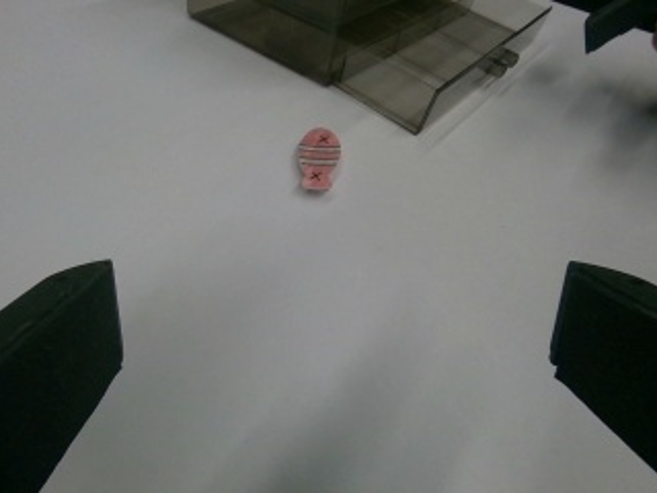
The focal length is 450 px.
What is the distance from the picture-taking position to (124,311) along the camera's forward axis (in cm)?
16.5

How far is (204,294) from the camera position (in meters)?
0.18

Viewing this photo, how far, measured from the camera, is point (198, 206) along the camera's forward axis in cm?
20.6

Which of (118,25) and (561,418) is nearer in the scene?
(561,418)

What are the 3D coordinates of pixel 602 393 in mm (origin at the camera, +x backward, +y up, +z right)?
(-82, -26, 48)

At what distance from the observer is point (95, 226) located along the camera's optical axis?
187 mm

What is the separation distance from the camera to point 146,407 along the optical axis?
0.14 metres

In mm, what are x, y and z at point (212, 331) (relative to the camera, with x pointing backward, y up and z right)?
(-167, -32, -44)

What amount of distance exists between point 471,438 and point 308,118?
0.632 ft

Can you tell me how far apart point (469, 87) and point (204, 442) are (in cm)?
27.7

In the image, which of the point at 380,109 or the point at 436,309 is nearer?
the point at 436,309

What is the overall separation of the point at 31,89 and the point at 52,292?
0.757 feet

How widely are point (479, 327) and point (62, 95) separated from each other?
25.0 cm

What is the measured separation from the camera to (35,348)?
0.06 meters

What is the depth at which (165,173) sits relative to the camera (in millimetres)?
216

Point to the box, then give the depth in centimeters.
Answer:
(354, 31), 28.2 centimeters

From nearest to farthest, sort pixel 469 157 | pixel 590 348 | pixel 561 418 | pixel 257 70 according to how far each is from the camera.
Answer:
pixel 590 348 → pixel 561 418 → pixel 469 157 → pixel 257 70

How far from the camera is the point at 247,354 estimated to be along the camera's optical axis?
0.537 ft
